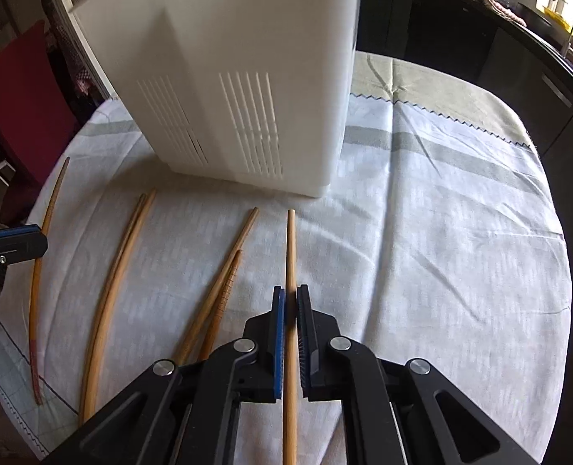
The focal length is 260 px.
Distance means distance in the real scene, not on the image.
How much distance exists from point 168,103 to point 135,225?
100mm

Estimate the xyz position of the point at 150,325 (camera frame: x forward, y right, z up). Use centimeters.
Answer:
(14.2, -8.8, -6.0)

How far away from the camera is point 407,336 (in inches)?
5.06

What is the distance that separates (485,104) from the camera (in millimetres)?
220

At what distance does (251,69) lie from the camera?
0.287 feet

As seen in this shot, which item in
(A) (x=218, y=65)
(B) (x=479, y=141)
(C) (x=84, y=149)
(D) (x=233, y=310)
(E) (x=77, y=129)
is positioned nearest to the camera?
(A) (x=218, y=65)

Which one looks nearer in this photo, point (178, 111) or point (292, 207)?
point (178, 111)

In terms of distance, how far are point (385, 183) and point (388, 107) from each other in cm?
9.7

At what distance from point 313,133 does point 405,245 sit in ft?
0.301

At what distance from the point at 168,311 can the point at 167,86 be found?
132 mm

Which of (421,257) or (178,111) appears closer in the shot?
(178,111)

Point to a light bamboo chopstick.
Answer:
[291,251]

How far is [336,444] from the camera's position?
0.105 m

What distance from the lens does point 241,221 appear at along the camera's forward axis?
0.554 feet

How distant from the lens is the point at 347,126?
7.91 inches

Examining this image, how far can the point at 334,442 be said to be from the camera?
0.106m

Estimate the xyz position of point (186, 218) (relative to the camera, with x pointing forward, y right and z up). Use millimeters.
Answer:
(173, -71, 10)

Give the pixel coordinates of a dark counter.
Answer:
(538, 84)

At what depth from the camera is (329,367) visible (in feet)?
0.243
